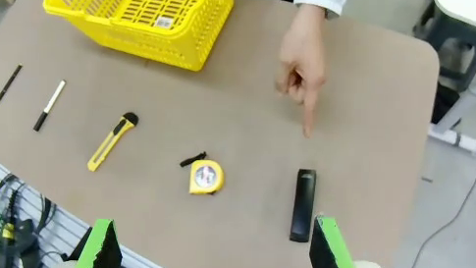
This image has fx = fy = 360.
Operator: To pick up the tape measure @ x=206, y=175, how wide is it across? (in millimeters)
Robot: 57
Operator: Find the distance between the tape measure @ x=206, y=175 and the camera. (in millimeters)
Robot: 615
